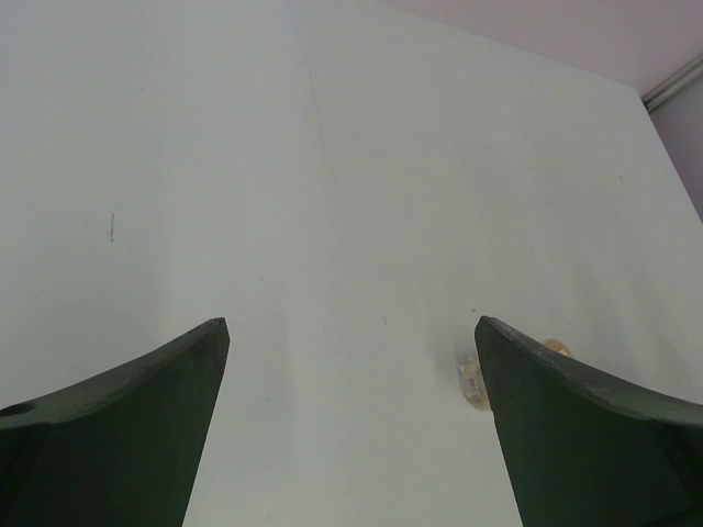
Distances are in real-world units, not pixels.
The Euclidean distance from pixel x=17, y=74 to pixel x=421, y=104 measures 16.1in.
The distance from the camera to pixel x=676, y=412 is 2.8in.
Measured from the camera, the closer of pixel x=557, y=385 and pixel x=88, y=249 is pixel x=557, y=385.
Ranking pixel x=433, y=374 and pixel x=540, y=211 by depth, the farther comes out as pixel x=540, y=211.
From the look of it, pixel x=17, y=74 is 13.7in from the camera.
Seen from the camera, pixel x=421, y=104 lies at a depth of 21.1in.
